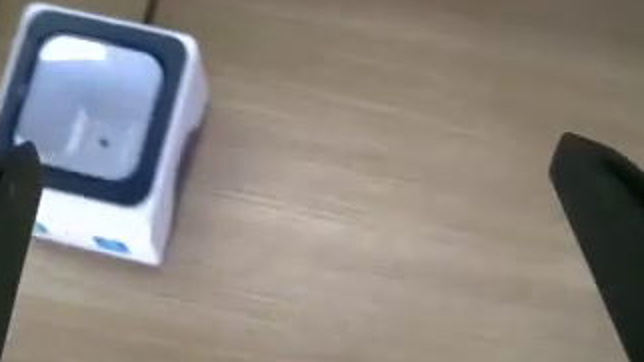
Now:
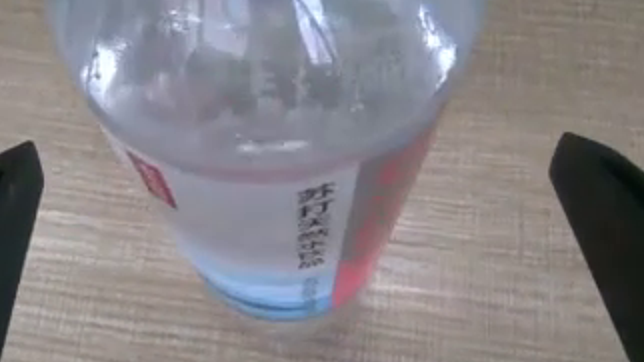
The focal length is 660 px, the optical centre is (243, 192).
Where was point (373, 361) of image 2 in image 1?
out of view
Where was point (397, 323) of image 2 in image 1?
out of view
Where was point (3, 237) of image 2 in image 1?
on the gripper
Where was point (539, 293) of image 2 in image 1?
out of view
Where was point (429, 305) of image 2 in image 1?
out of view
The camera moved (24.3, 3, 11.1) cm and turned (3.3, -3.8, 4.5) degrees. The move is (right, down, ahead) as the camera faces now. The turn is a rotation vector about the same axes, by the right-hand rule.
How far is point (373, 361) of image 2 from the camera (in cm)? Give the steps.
Match in image 1: out of view, so can't triangulate
Depth ≈ 21.5 cm
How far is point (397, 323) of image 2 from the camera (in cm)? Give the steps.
Match in image 1: out of view, so can't triangulate
Depth ≈ 21.9 cm
